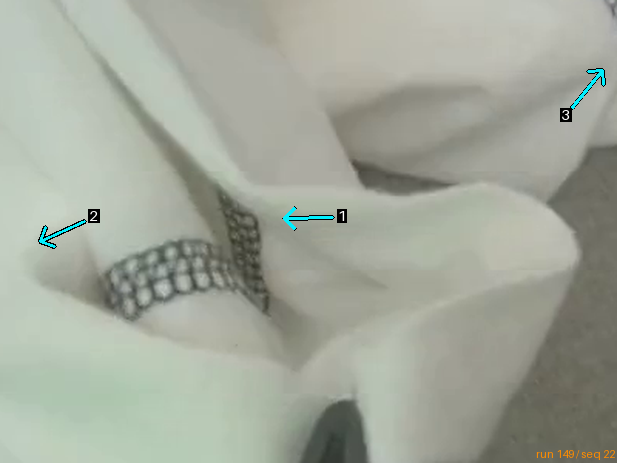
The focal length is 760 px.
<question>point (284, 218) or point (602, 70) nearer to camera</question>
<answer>Point (284, 218) is closer.</answer>
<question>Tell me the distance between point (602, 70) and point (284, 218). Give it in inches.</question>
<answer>Approximately 3.2 inches.</answer>
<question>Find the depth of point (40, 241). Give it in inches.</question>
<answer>Roughly 4.6 inches from the viewpoint.</answer>
